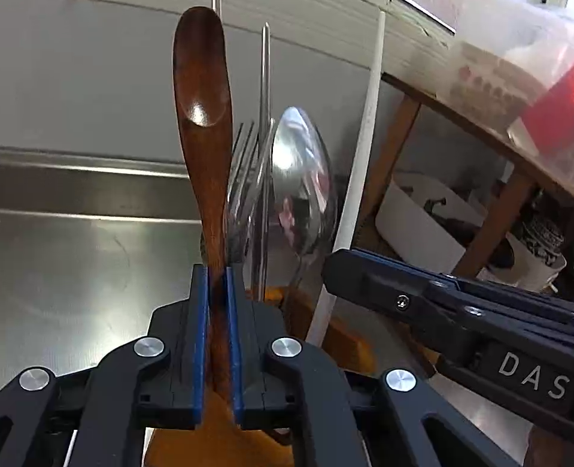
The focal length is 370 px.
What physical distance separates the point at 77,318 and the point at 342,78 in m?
0.328

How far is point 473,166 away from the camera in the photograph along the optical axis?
590mm

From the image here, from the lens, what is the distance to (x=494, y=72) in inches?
11.88

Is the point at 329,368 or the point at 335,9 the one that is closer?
the point at 329,368

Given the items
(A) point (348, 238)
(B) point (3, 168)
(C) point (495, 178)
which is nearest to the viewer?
(A) point (348, 238)

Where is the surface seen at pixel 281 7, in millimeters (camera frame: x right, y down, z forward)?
(2, -194, 278)

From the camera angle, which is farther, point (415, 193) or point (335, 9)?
point (415, 193)

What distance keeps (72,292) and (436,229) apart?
0.351 meters

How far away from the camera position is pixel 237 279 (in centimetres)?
11.5

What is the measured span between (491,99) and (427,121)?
0.501 ft

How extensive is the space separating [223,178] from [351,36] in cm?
28.9

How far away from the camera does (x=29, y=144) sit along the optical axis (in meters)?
0.250

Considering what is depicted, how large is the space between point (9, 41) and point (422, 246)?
0.445m

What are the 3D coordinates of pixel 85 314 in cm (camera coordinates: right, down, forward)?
(-13.5, 6.0, 22.3)

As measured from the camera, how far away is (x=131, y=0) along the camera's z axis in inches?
8.62

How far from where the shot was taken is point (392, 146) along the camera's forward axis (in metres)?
0.352

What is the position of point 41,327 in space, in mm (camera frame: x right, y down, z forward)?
(-156, 68, 197)

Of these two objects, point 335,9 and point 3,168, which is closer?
point 3,168

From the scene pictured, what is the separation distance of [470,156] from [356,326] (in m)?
0.403

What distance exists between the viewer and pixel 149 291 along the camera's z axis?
0.267 metres

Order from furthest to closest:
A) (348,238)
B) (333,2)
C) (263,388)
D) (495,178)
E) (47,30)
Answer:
(495,178)
(333,2)
(47,30)
(348,238)
(263,388)

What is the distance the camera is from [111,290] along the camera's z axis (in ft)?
0.820

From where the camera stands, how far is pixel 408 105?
331 mm
